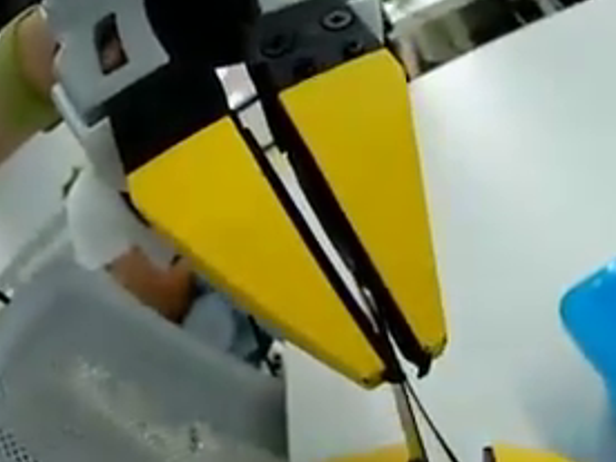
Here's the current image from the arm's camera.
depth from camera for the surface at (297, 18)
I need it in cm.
Maybe 8.5cm.
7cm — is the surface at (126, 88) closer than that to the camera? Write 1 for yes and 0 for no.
0
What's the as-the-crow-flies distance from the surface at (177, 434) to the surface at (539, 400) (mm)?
It's about 180mm.
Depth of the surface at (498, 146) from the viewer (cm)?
Close to 36.1cm.
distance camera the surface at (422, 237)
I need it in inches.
The camera is 2.6in from the surface at (422, 237).
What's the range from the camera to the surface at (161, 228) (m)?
Roughly 0.071m.
